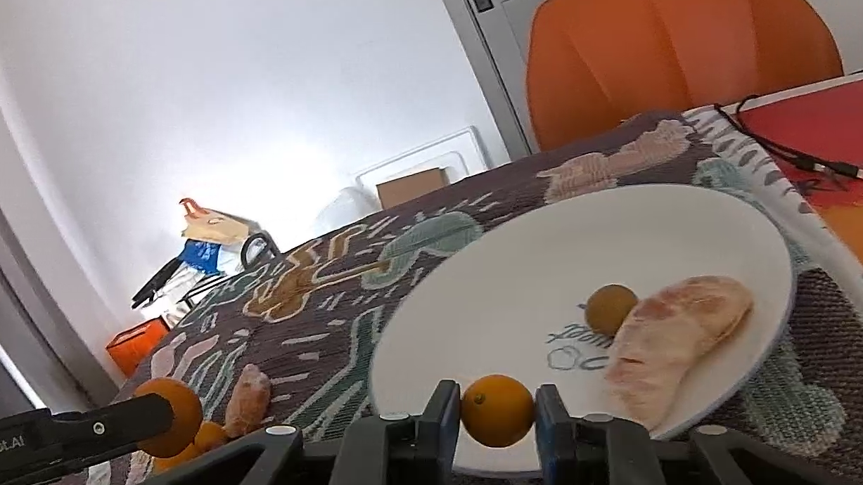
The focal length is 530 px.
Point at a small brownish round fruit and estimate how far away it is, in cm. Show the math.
Position in the image: (611, 307)
Endpoints: (592, 330), (623, 286)
Span in pixels = sqrt((623 - 592)^2 + (330 - 286)^2) = 54 px
Actual span: about 2.6 cm
Depth = focal length * actual span / span in pixels = 530 * 2.6 / 54 = 25.5 cm
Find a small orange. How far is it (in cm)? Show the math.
Position in the image: (497, 421)
Endpoints: (497, 374), (497, 448)
Span in pixels = 448 - 374 = 74 px
Actual span: about 1.7 cm
Depth = focal length * actual span / span in pixels = 530 * 1.7 / 74 = 12.2 cm
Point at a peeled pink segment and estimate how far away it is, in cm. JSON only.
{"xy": [680, 339], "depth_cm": 21.1}
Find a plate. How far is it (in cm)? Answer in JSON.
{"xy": [487, 296], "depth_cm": 30.5}
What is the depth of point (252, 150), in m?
1.805
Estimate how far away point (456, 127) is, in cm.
173.8
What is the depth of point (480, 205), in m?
0.465
